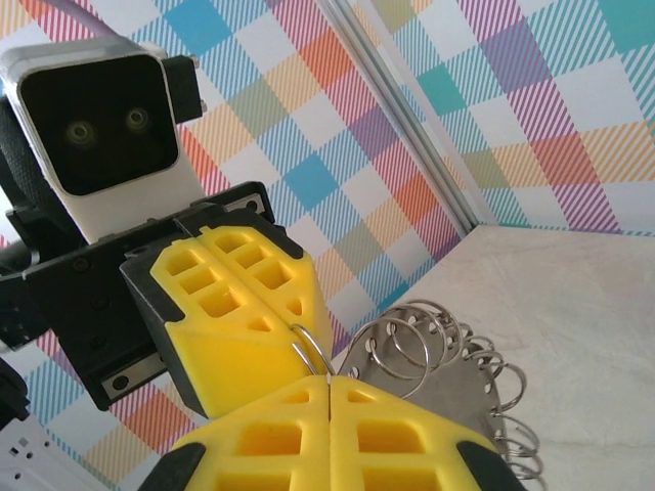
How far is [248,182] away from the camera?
19.1cm

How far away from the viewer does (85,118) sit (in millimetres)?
122

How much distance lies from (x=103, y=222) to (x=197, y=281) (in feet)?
0.170

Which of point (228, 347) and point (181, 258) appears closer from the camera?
point (228, 347)

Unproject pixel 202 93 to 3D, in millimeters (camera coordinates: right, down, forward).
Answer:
(-220, -280, 731)

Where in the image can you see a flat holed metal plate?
[451,396]

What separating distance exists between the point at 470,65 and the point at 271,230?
0.627 metres

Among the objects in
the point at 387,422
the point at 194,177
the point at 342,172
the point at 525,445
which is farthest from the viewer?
the point at 342,172

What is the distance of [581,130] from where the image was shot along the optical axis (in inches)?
22.04

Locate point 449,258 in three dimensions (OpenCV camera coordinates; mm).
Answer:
(266, 24, 841)

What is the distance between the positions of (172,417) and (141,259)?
2.466 feet

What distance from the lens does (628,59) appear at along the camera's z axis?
17.97 inches

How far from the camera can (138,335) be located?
0.157 meters

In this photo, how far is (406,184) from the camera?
88.7 centimetres

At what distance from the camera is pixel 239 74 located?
75.0cm

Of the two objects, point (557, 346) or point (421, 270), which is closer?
point (557, 346)

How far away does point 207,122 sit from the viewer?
740 millimetres

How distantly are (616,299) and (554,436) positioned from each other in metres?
0.207
